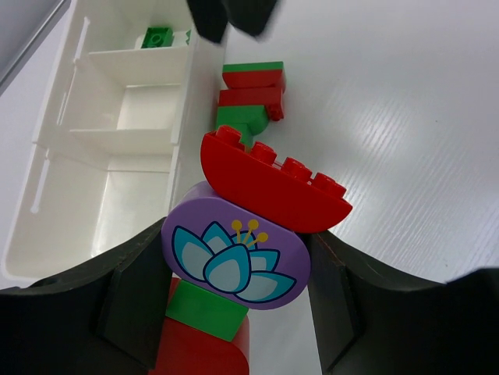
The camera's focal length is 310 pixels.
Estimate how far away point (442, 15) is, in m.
0.313
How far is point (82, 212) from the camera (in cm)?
31.9
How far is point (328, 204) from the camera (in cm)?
11.7
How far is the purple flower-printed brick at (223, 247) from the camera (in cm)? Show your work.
Physical size ~ 6.2 cm
Opposite edges: (168, 215), (300, 292)
Apparent size = sqrt((300 - 168)**2 + (292 - 215)**2) = 153 px
Distance from the camera = focal length * physical size / apparent size = 310 * 6.2 / 153 = 12.6 cm
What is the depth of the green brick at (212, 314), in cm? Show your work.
Physical size ~ 3.2 cm
Opposite edges: (172, 297), (240, 326)
Apparent size = sqrt((240 - 172)**2 + (326 - 297)**2) = 74 px
Distance from the camera = focal length * physical size / apparent size = 310 * 3.2 / 74 = 13.4 cm
